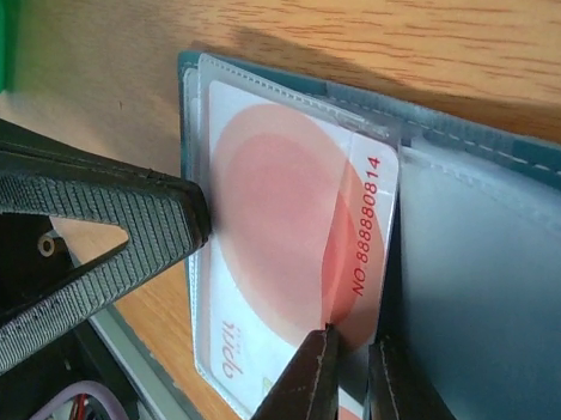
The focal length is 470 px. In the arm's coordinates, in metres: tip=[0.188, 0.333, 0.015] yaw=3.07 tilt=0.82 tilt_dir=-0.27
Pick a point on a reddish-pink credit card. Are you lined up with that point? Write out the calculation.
Reddish-pink credit card: at (303, 186)
Going straight down, the gripper lands at: (354, 354)
Error right in the image ≈ -0.011 m
Error up in the image ≈ 0.034 m
Image right, in the arm's axes = (cos(yaw), sin(yaw)) = (cos(3.07), sin(3.07)) = (-0.997, 0.072)
Image up, in the arm's axes = (-sin(yaw), cos(yaw)) = (-0.072, -0.997)
Move = error right × image right + error up × image up = -0.011 × (-0.997, 0.072) + 0.034 × (-0.072, -0.997) = (0.009, -0.035) m
Goal = tip + move = (0.188, 0.333) + (0.009, -0.035) = (0.197, 0.298) m
Length of the move = √(0.009² + (-0.035)²) = 0.036 m
Lined up (within 0.02 m)? 0.036 ≥ 0.02, so no
